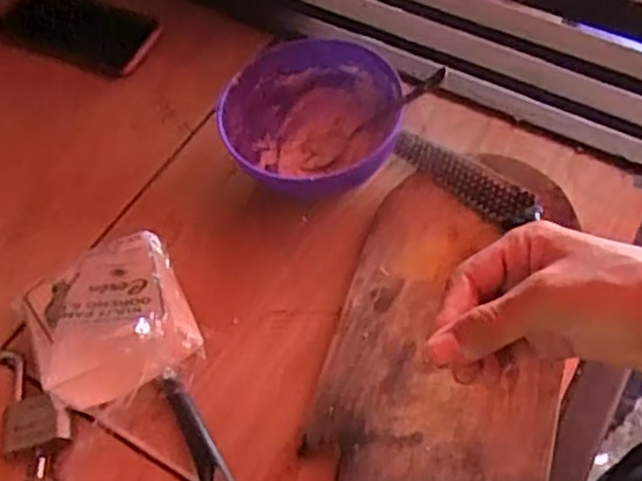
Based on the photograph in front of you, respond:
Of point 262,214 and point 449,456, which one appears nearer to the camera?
point 449,456

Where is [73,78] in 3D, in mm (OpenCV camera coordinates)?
(-249, -164, 758)

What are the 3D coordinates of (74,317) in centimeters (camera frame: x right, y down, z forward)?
(-17.2, 5.3, 53.5)

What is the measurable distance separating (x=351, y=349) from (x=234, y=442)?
0.104 metres

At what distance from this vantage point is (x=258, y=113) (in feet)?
2.138

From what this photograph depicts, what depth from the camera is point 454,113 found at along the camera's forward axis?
2.214 ft

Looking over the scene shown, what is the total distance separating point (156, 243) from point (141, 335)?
0.349ft

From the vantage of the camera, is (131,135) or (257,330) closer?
(257,330)

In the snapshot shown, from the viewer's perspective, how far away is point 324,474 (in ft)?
1.702

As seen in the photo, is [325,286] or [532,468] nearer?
[532,468]

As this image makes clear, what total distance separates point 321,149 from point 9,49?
37.2 cm

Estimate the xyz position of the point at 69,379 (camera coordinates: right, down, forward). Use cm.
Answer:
(-17.7, 9.8, 54.4)

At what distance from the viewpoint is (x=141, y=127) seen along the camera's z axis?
0.712 m

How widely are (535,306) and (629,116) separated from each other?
34.5 cm

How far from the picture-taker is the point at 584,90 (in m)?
0.594

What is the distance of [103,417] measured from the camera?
1.826 feet

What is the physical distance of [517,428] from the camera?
19.68 inches

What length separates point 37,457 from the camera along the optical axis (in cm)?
54.5

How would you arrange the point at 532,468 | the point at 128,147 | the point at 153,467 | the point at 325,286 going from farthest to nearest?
the point at 128,147
the point at 325,286
the point at 153,467
the point at 532,468

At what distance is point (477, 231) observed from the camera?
1.924 feet

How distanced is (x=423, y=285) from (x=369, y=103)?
0.174 metres

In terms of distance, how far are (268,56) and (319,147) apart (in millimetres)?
91

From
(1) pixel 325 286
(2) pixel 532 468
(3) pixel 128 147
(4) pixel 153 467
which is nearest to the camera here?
(2) pixel 532 468
